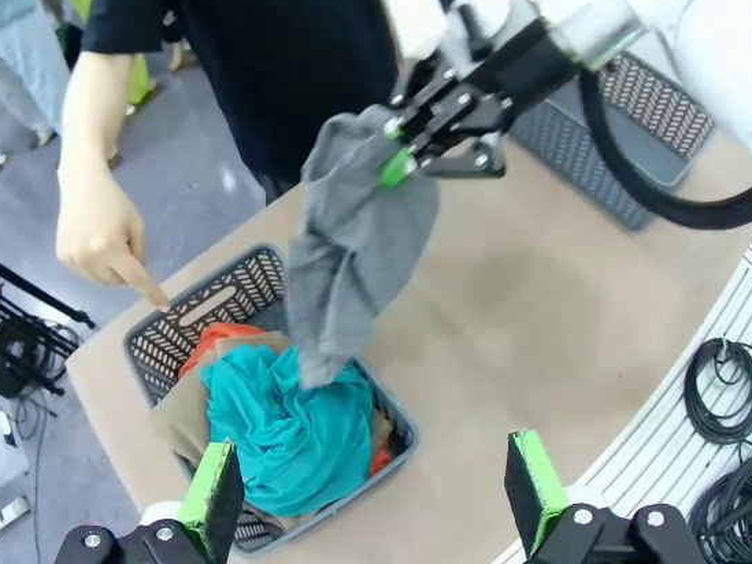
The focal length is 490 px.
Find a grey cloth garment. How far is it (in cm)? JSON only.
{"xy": [360, 242], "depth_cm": 34.0}
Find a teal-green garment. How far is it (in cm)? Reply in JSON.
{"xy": [303, 441], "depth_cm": 45.8}
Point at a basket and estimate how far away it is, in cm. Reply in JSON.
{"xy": [245, 292], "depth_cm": 62.8}
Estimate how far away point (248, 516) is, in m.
0.53
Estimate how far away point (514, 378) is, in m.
0.60
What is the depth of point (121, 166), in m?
2.06
